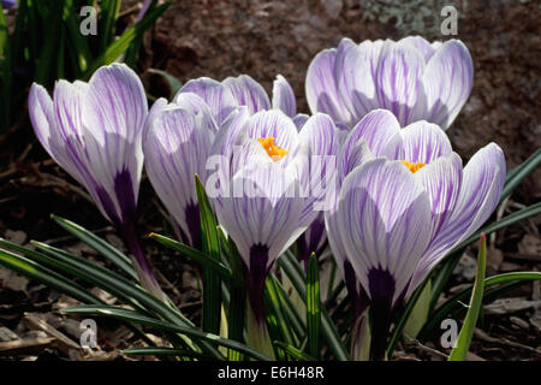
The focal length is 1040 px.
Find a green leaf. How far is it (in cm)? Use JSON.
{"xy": [165, 327], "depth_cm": 28.1}
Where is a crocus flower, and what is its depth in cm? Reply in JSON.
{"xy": [403, 208], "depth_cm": 25.0}
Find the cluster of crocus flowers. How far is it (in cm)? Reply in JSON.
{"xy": [292, 163], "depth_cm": 25.8}
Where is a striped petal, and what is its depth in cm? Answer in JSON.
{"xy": [116, 132], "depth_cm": 28.6}
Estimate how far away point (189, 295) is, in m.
0.40
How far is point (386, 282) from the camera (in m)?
0.26
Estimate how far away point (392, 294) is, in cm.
26.4
